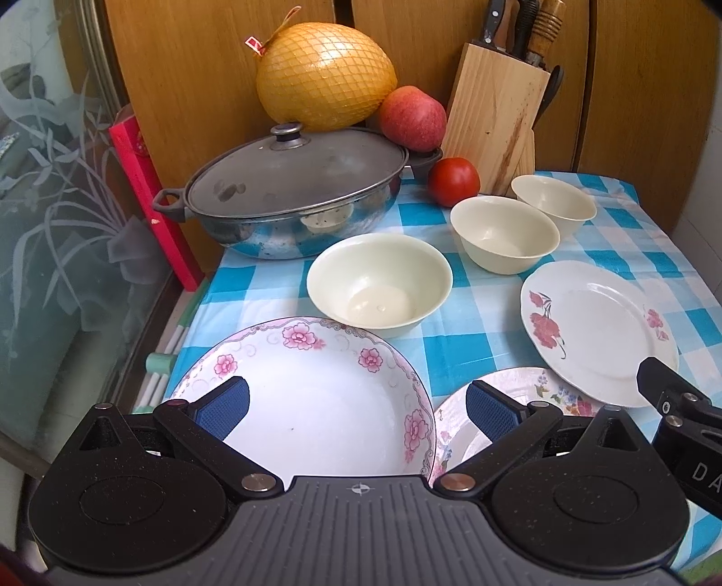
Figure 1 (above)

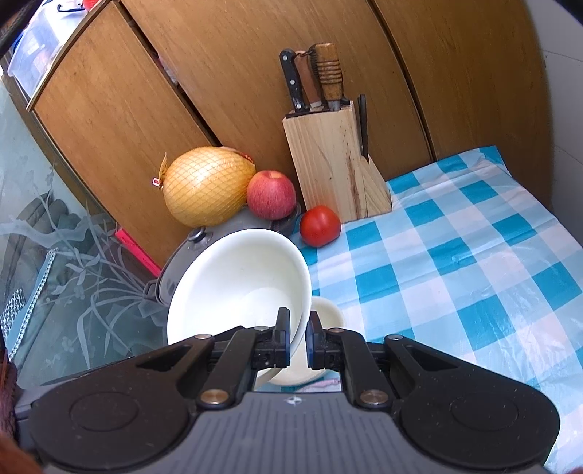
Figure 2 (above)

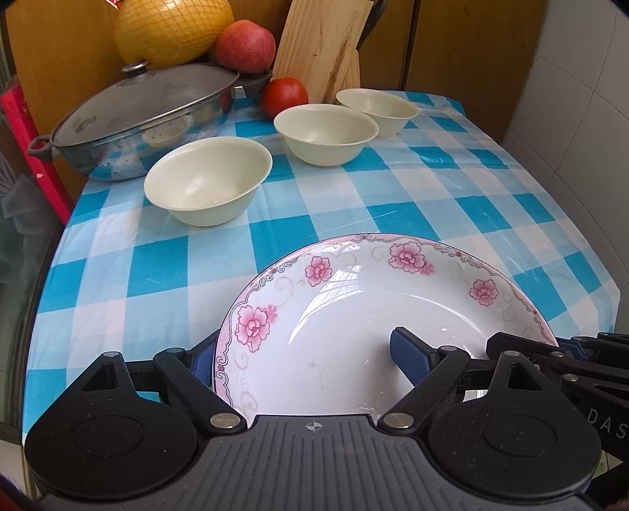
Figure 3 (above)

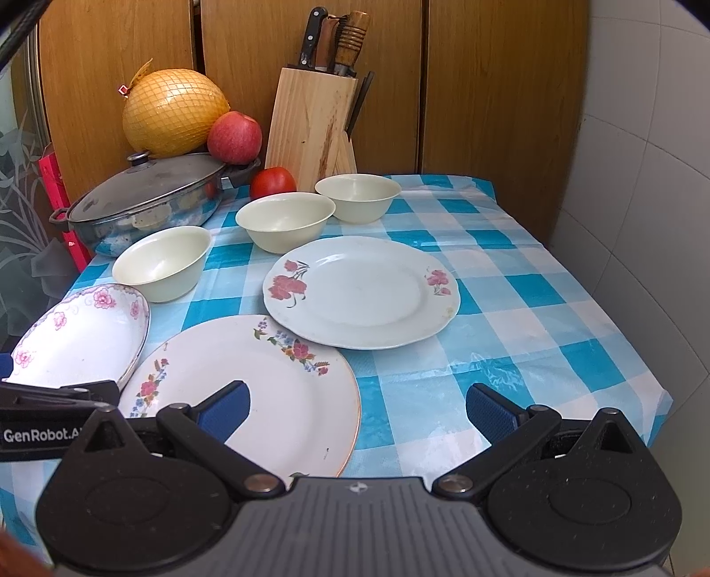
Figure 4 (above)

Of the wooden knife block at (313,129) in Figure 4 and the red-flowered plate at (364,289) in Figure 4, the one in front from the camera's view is the red-flowered plate.
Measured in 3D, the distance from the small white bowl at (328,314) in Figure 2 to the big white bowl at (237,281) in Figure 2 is 17.1 centimetres.
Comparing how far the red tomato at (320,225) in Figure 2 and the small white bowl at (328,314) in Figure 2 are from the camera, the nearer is the small white bowl.
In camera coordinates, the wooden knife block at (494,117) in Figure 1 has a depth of 36.0 centimetres.
